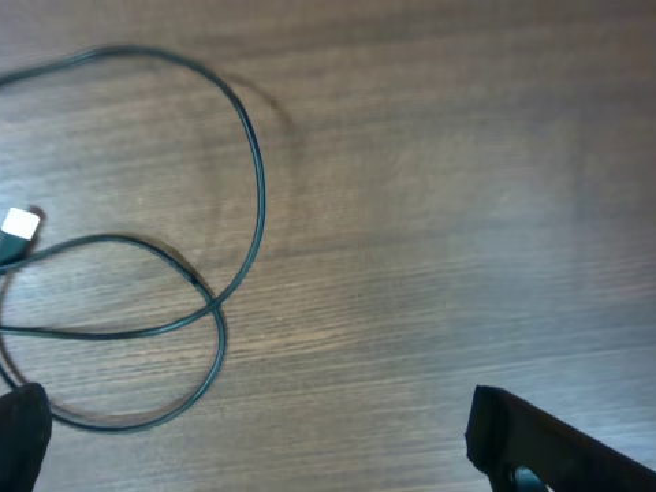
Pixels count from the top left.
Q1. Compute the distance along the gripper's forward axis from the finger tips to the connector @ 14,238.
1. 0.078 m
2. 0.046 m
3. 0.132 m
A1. 3.

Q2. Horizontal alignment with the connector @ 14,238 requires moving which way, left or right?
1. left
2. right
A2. 1.

